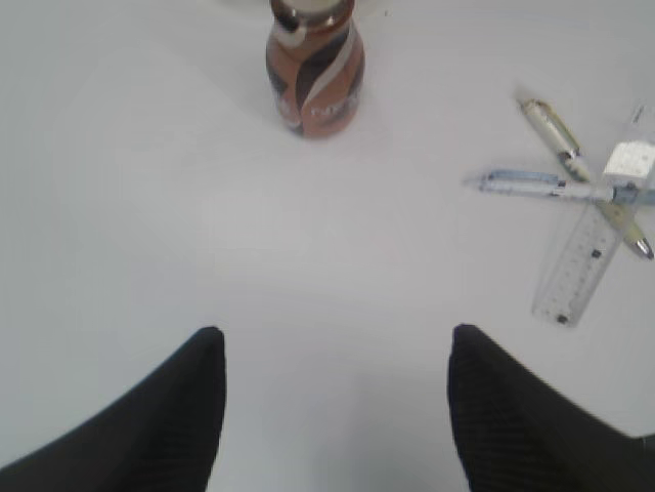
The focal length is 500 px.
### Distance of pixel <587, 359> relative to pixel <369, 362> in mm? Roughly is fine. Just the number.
148

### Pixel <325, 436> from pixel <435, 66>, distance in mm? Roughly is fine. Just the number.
270

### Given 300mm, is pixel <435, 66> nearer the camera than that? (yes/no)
No.

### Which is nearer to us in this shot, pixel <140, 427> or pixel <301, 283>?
pixel <140, 427>

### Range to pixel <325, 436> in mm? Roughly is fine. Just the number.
340

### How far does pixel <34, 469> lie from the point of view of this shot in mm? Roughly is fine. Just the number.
66

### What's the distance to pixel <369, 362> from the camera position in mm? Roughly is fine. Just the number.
344

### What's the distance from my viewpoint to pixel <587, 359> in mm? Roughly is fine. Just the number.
345

